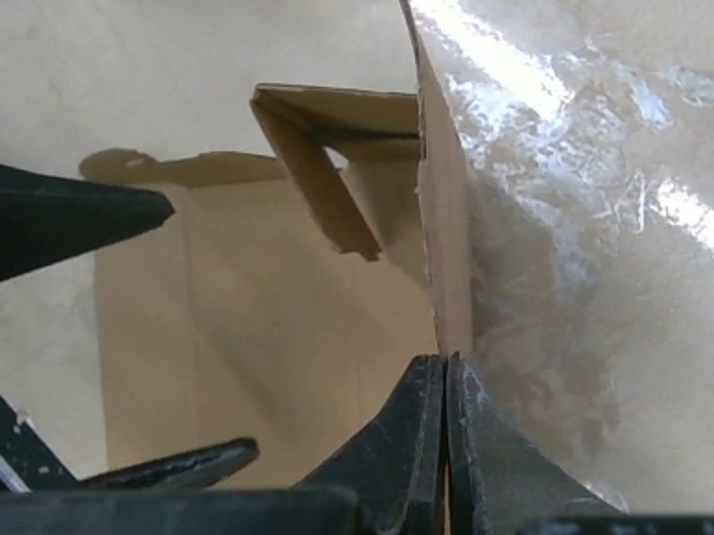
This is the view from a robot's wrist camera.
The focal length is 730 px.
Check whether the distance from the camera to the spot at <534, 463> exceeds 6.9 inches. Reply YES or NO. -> NO
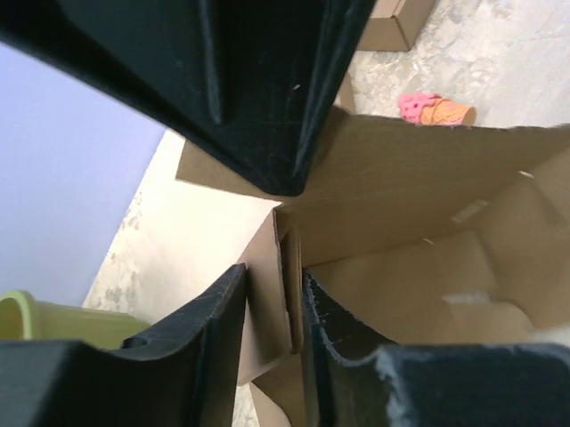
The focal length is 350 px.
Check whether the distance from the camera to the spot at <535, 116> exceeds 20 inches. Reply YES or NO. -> NO
